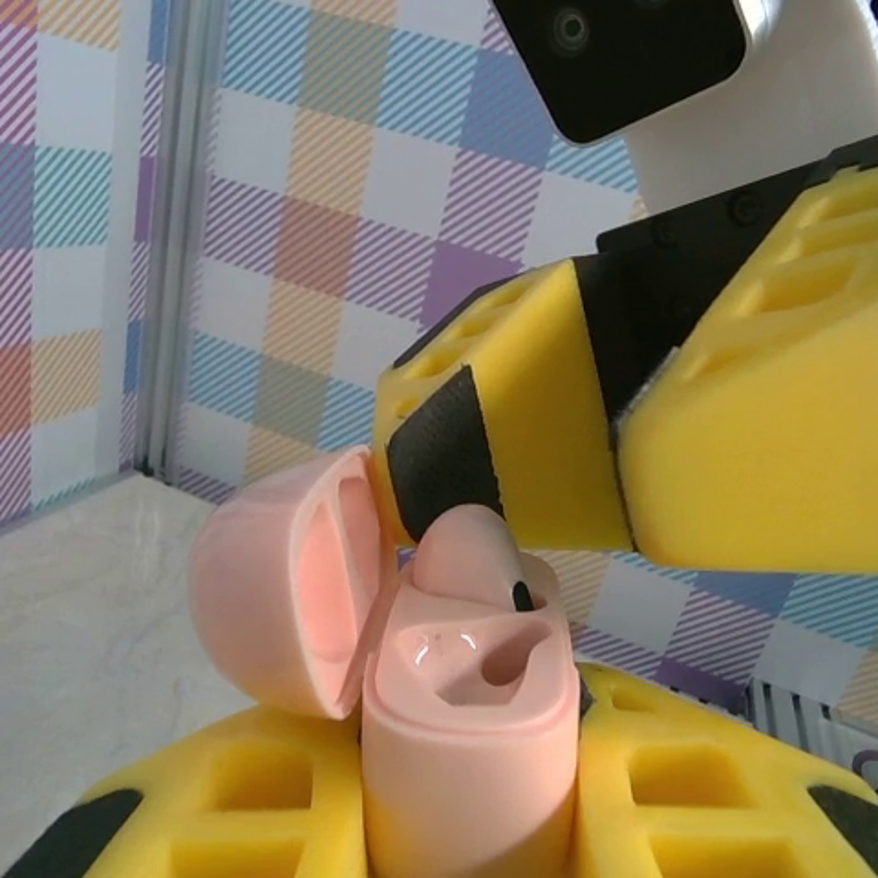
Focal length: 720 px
Question: What is the distance between the lid at 291,558 and the pink charging case at 308,617, measured point to point, in metres?
Answer: about 0.006 m

Question: What depth would a depth sensor at the camera report for the pink earbud, in metres?
Answer: about 0.083 m

Question: Can I get the width of the pink earbud, in metres?
Answer: about 0.012 m

Question: Compute the depth of the pink charging case in camera coordinates. In metres, please.
Answer: about 0.064 m

